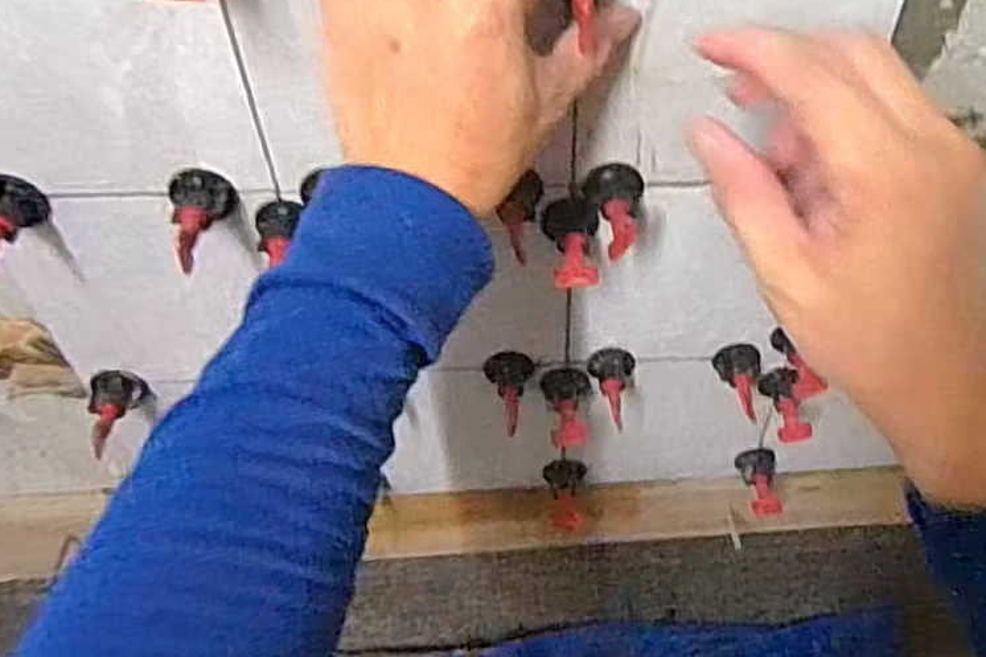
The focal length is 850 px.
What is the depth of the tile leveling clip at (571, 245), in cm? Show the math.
Edge pixels: (562, 196), (588, 289)
Actual size ≈ 5.0 cm
Apparent size = √((588 − 562)² + (289 − 196)²) = 97 px
Depth = focal length × actual size ÷ apparent size = 850 × 5.0 ÷ 97 = 43.8 cm
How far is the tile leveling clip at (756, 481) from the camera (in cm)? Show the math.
Edge pixels: (751, 448), (770, 517)
Actual size ≈ 5.5 cm
Apparent size = √((770 − 751)² + (517 − 448)²) = 72 px
Depth = focal length × actual size ÷ apparent size = 850 × 5.5 ÷ 72 = 64.9 cm
